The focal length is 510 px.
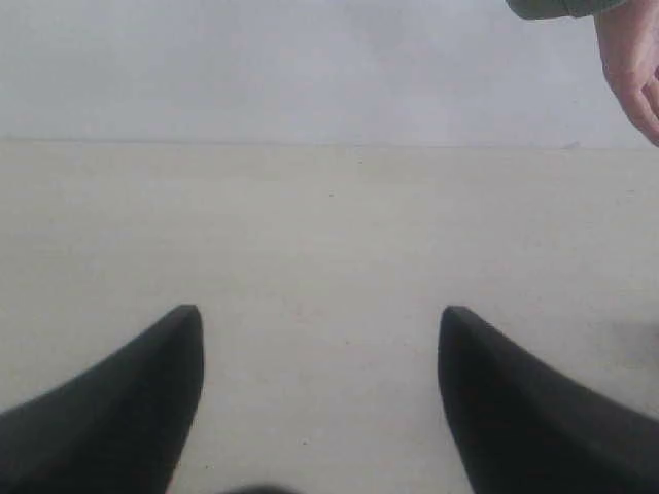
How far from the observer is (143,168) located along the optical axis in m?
0.627

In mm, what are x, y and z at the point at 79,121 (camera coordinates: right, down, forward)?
(-328, -136, 678)

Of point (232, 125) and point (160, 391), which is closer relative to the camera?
point (160, 391)

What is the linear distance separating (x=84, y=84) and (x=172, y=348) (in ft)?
2.110

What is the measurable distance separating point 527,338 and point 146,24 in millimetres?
540

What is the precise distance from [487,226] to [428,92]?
0.226 metres

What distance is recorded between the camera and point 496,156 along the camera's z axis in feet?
2.257

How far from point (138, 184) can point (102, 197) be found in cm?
4.3

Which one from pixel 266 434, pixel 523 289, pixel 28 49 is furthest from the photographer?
pixel 28 49

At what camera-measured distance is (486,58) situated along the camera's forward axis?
0.646 metres

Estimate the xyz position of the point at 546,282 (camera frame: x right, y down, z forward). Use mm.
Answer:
(195, 52, 455)

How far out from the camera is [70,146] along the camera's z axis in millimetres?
672

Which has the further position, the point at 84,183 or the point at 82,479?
the point at 84,183

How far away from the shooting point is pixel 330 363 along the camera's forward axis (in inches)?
14.41

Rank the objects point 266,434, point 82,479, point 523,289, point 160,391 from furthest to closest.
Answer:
point 523,289 → point 266,434 → point 160,391 → point 82,479

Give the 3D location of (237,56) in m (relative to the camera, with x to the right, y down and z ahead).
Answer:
(-0.113, -0.210, 0.635)

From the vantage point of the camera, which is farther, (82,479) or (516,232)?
(516,232)

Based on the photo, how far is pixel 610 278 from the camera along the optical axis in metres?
0.463

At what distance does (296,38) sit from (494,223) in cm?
32.6

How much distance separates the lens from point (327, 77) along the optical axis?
0.654 metres

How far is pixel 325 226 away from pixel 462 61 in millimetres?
299

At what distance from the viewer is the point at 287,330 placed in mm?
393

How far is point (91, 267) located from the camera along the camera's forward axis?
45.5 centimetres
